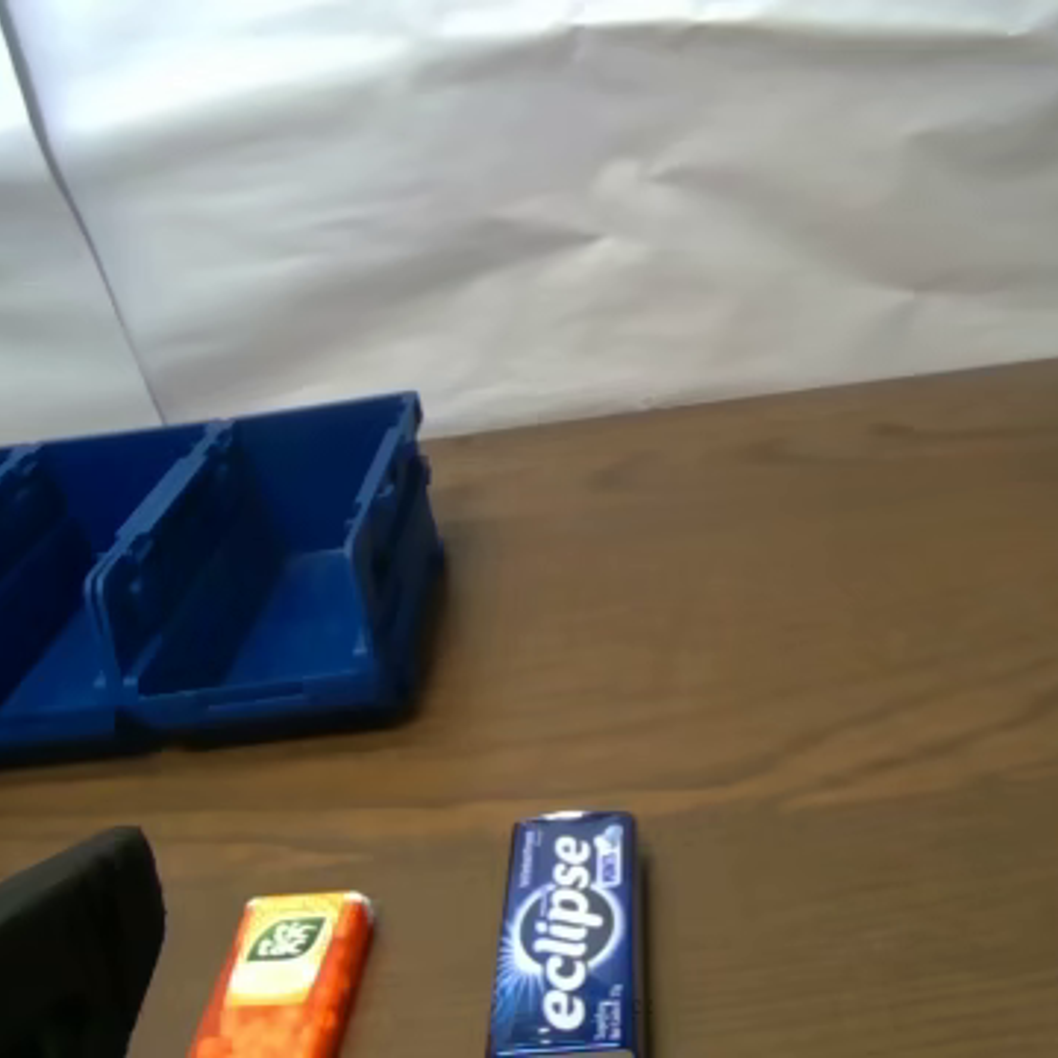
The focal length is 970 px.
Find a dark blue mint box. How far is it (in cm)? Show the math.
Location: (568, 968)
Endpoints: (501, 934), (642, 934)
Size in pixels = 642 - 501 = 141 px
Real size ~ 3.9 cm
Depth = focal length * real size / size in pixels = 970 * 3.9 / 141 = 26.8 cm
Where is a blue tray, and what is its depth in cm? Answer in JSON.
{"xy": [113, 592], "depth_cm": 35.6}
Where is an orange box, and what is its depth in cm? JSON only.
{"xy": [274, 1015], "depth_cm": 26.3}
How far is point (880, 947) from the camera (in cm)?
27.5
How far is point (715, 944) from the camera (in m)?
0.283
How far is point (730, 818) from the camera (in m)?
0.324
